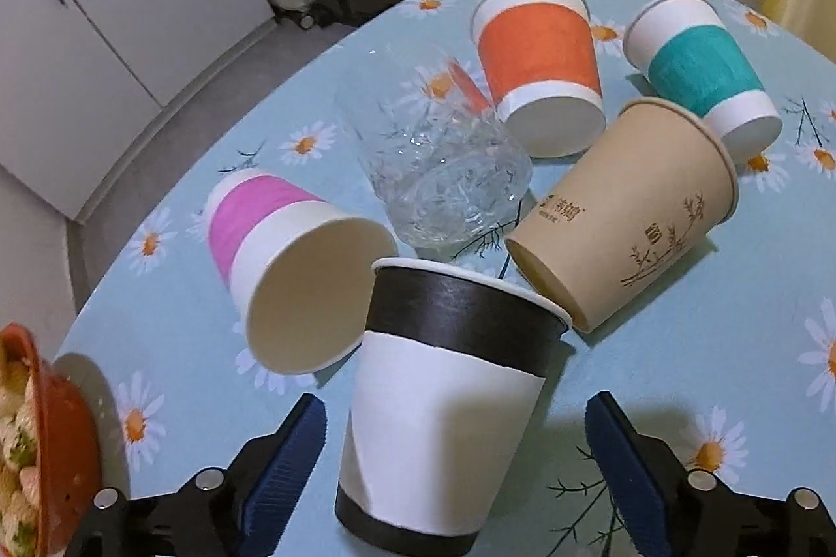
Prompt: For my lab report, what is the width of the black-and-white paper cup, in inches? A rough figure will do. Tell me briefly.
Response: In reality, the black-and-white paper cup is 2 in wide.

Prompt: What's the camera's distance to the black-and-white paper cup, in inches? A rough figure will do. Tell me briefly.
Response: In camera coordinates, the black-and-white paper cup has a depth of 4 in.

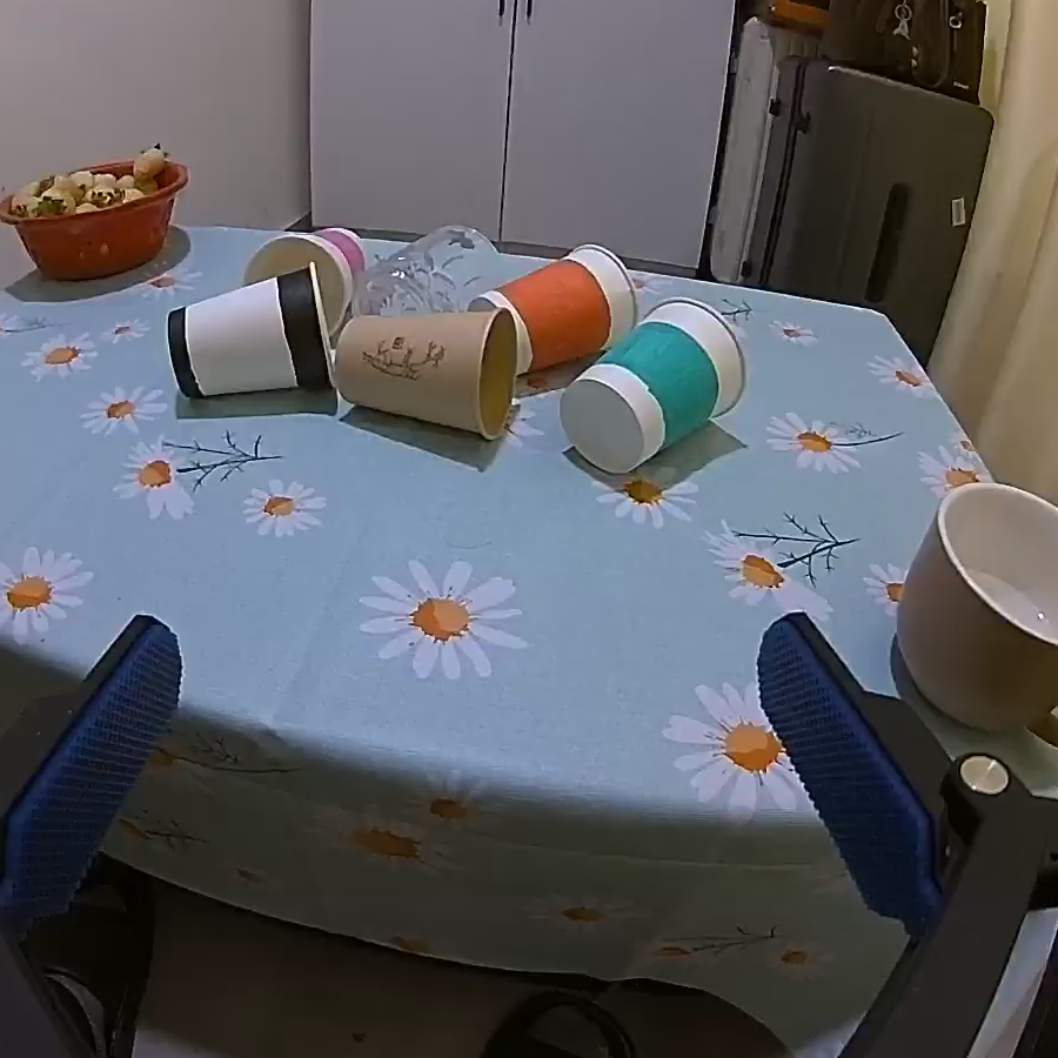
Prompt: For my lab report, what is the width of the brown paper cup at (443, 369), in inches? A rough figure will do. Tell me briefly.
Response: In reality, the brown paper cup at (443, 369) is 2 in wide.

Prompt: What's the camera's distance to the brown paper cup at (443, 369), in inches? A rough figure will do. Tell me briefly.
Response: In camera coordinates, the brown paper cup at (443, 369) has a depth of 14 in.

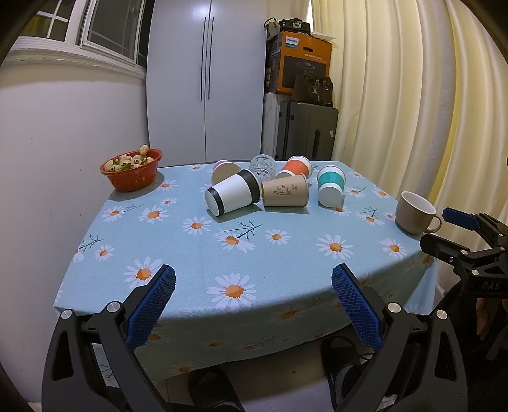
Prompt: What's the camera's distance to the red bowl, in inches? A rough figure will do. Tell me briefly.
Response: In camera coordinates, the red bowl has a depth of 16 in.

